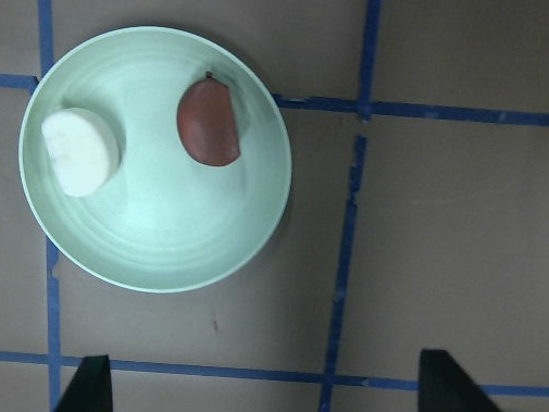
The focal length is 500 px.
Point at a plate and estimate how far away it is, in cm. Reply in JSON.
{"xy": [174, 222], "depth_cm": 40.6}
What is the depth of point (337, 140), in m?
0.39
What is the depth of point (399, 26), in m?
0.37
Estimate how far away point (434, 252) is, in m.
0.42
